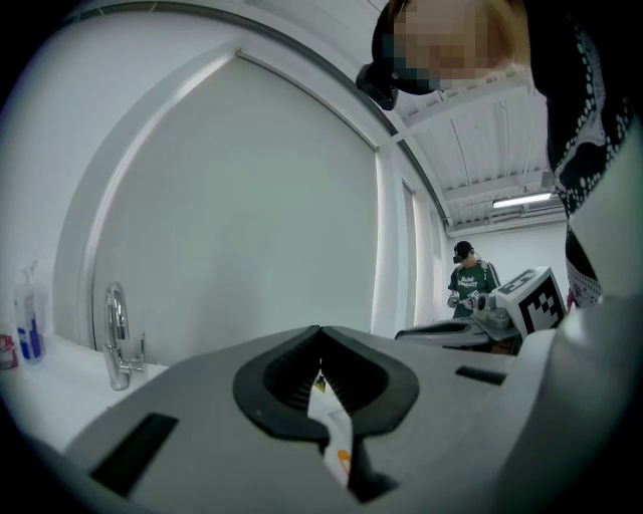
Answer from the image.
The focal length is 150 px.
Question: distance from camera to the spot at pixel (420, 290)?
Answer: 1.657 m

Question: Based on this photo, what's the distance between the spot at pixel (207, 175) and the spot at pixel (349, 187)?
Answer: 0.878 m

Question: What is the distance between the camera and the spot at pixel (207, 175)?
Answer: 0.481 m

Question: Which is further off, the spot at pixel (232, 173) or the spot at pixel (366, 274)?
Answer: the spot at pixel (366, 274)

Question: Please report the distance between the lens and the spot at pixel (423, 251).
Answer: 1.713 m

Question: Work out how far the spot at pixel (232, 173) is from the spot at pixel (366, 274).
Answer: 1.006 m

